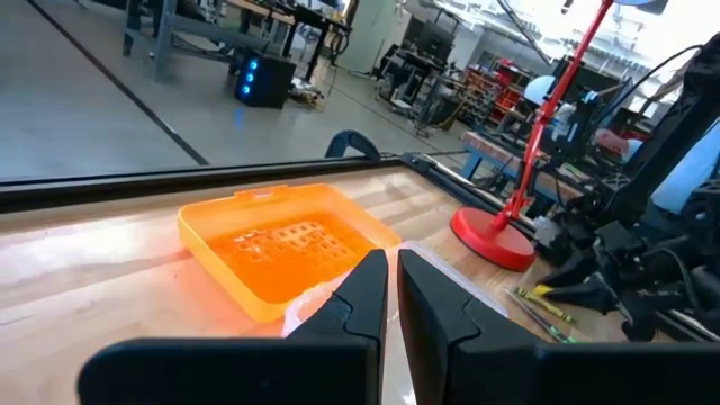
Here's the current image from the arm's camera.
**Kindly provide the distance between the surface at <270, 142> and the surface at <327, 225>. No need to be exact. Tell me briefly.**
Close to 8 feet.

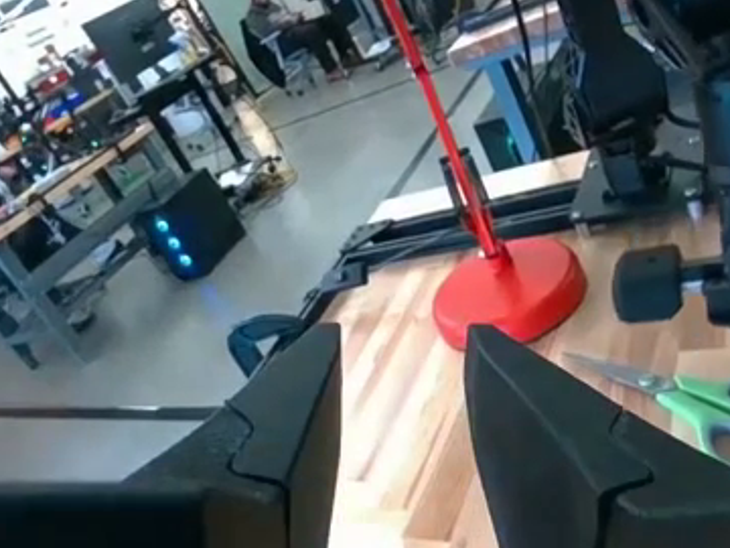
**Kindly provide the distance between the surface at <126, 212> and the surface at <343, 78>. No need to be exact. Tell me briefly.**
Close to 10 feet.

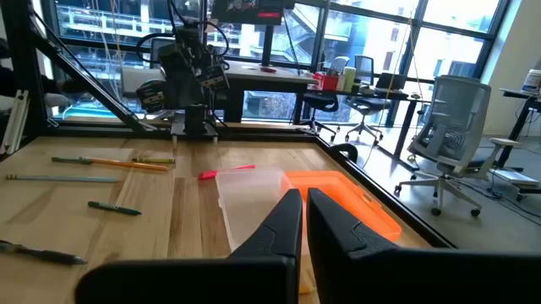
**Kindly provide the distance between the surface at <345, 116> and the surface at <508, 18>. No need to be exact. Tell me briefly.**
Close to 8 feet.

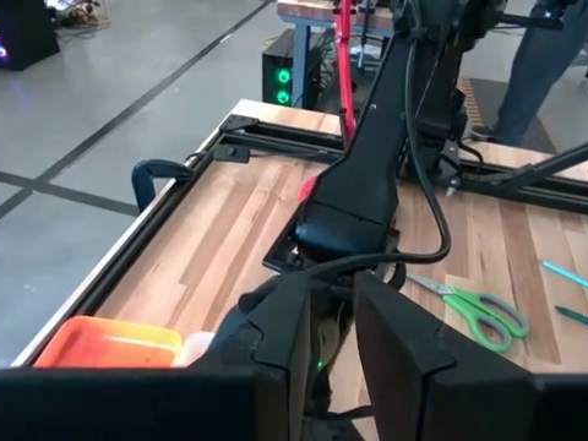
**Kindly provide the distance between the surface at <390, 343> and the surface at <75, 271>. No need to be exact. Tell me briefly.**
Close to 6 feet.

